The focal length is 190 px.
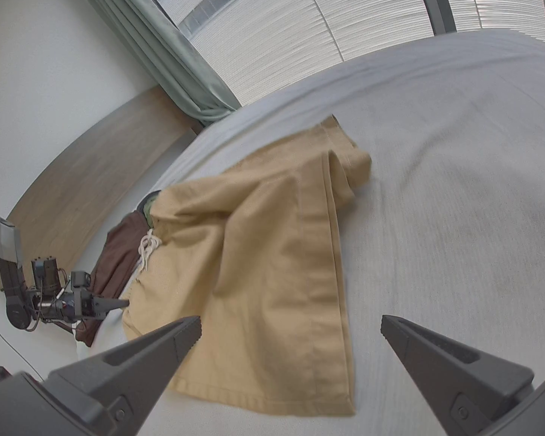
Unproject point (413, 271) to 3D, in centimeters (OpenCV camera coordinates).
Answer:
(9.5, 3.6, 10.9)

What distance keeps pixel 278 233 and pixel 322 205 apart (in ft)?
0.13

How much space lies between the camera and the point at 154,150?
3.454 feet

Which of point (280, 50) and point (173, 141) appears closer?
point (280, 50)

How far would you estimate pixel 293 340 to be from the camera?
0.12 m

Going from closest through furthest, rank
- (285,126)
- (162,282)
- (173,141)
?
1. (162,282)
2. (285,126)
3. (173,141)

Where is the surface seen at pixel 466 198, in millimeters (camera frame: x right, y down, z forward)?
(152, -16, 110)

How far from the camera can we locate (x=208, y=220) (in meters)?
0.28

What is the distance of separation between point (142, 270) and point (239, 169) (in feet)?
0.92

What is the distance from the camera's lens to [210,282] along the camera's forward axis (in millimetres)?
210

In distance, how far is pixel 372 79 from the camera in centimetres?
38.1

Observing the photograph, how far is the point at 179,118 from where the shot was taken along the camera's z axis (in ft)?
3.90

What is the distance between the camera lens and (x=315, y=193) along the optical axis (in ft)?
0.46

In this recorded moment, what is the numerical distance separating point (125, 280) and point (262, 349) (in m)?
0.43

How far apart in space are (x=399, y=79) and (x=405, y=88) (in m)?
0.07

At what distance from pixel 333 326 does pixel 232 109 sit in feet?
4.59

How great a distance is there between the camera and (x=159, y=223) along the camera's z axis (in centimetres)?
38.8

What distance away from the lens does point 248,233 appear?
0.567 feet

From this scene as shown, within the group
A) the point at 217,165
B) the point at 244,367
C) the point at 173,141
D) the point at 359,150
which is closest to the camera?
the point at 244,367

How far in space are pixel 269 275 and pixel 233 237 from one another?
0.194ft

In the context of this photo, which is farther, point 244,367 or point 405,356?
point 244,367

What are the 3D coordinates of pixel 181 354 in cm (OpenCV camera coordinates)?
(-4.0, 5.8, 6.9)

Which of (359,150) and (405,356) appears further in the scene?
(359,150)
